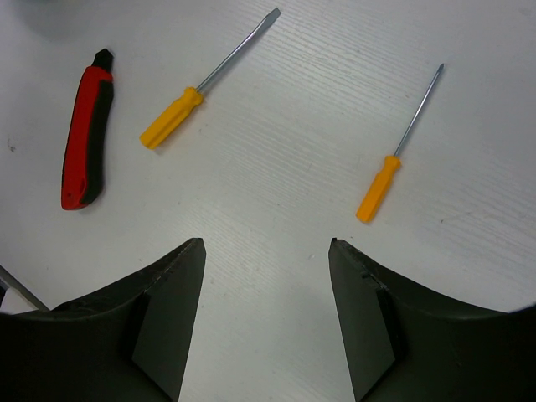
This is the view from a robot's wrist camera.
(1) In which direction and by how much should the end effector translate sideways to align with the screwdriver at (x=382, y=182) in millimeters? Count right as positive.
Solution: 82
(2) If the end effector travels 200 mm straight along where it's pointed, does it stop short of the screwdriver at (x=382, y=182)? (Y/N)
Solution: N.
